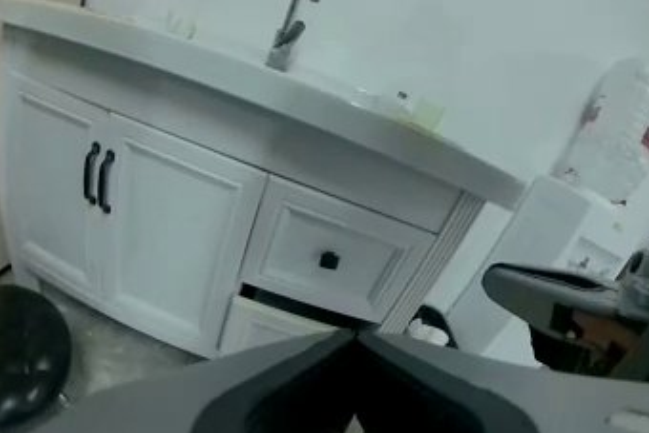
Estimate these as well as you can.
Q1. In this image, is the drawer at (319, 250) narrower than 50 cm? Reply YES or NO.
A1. YES

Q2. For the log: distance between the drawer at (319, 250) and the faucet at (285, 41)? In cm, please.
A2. 51.6 cm

